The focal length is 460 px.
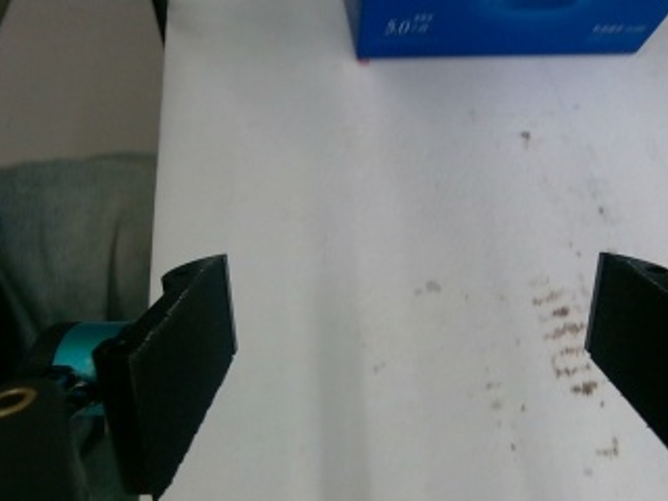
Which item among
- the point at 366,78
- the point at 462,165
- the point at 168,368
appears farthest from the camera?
the point at 366,78

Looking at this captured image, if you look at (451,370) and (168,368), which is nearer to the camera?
(168,368)

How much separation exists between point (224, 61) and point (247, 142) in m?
0.079

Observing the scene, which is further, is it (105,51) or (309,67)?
(105,51)

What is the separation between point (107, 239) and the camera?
1.336 ft

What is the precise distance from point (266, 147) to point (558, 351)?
0.229 metres

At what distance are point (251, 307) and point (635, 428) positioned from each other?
0.750ft

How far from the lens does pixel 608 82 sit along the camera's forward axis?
358 mm

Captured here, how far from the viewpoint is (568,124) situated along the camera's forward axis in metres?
0.336

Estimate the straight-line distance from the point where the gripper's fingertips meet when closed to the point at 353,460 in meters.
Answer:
0.159

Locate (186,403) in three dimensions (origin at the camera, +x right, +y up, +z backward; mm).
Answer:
(-25, -27, -81)

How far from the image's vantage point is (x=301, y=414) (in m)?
0.243

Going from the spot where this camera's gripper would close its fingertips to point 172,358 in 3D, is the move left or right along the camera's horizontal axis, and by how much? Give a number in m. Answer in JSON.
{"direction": "left", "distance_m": 0.043}

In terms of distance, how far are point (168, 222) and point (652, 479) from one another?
0.313 meters

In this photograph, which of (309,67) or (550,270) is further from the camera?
(309,67)

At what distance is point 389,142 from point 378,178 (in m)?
0.032

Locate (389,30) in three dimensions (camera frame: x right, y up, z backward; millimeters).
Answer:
(41, 162, -330)

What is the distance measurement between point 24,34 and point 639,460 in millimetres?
1550

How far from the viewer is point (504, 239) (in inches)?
11.46

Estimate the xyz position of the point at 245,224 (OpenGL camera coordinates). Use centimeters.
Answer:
(-5.5, 1.6, -28.9)

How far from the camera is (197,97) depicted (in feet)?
1.086

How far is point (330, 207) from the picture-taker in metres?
0.296

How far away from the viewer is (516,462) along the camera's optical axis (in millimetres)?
235

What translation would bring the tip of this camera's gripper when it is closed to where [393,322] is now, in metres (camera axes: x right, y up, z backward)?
(0.019, -0.036, -0.154)

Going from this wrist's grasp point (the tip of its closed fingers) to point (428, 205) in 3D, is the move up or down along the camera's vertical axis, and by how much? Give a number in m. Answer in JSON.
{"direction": "up", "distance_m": 0.036}

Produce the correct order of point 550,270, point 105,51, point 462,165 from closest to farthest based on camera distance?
point 550,270
point 462,165
point 105,51

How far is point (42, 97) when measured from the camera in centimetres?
115.1
